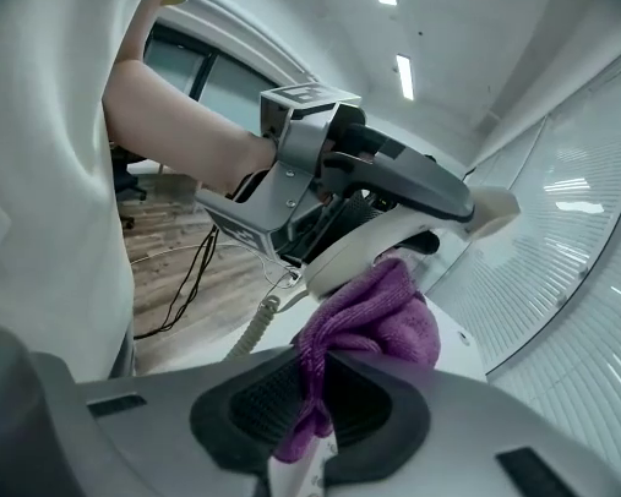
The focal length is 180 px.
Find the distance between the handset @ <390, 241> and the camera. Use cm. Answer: 11.7 cm
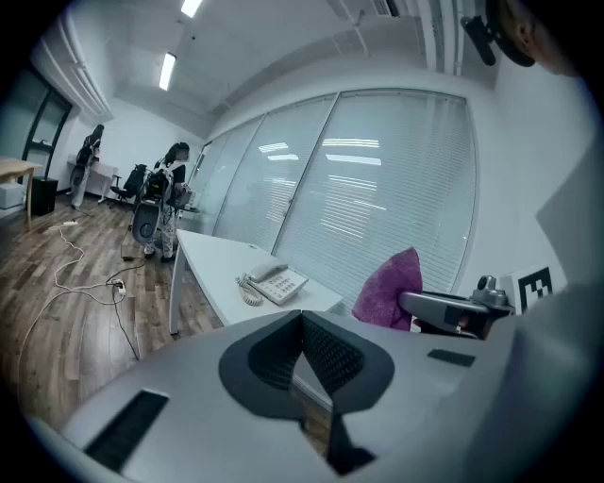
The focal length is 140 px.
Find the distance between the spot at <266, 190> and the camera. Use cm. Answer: 122.5 cm
